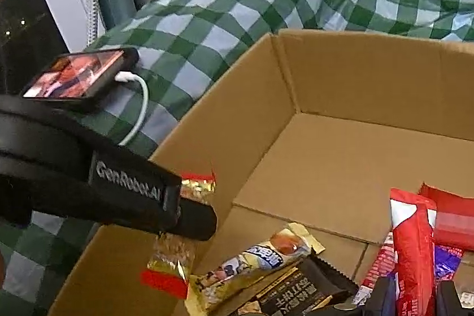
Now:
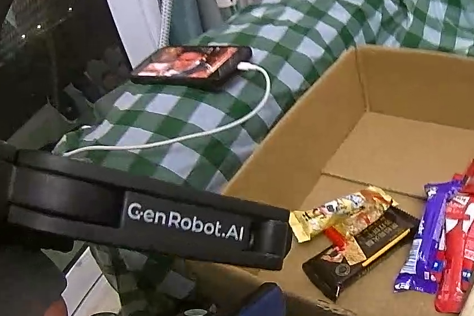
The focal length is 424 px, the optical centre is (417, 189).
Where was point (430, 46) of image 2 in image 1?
[382, 23]
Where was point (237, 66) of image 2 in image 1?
[115, 77]
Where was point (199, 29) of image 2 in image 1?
hidden
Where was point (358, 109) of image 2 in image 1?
[283, 111]
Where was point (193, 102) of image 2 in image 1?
hidden
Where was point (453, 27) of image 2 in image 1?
out of view
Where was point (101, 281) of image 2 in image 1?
hidden
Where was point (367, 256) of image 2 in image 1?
out of view
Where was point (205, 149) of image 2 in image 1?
hidden
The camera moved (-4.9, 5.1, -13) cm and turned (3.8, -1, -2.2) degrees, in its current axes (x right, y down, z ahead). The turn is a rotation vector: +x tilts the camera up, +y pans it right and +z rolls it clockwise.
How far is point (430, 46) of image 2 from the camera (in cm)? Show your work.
Same point in image 1: (382, 23)
Lens distortion: too large to triangulate
Estimated depth ≈ 70.2 cm
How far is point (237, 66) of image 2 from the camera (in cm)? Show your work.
Same point in image 1: (115, 77)
Lens distortion: too large to triangulate
Estimated depth ≈ 42.5 cm
